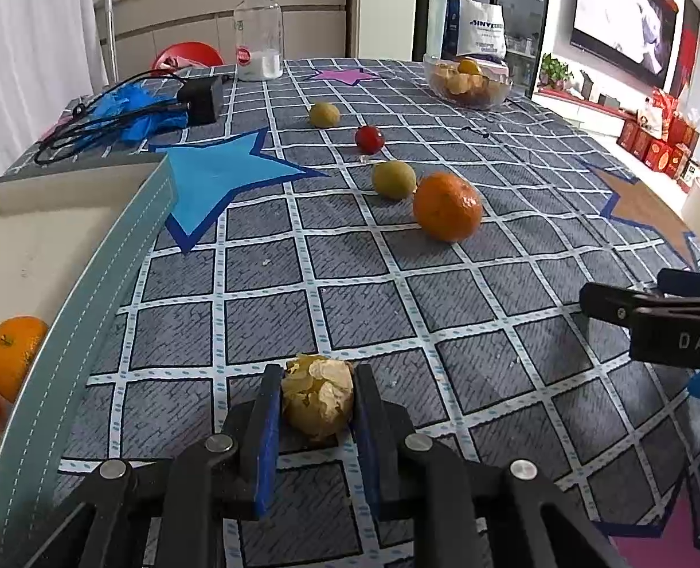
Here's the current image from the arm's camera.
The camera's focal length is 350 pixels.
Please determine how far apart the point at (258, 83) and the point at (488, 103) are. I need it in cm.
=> 31.3 cm.
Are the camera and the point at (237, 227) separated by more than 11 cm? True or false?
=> True.
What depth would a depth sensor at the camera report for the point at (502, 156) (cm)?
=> 29.1 cm.
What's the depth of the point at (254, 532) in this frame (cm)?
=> 8.7 cm.
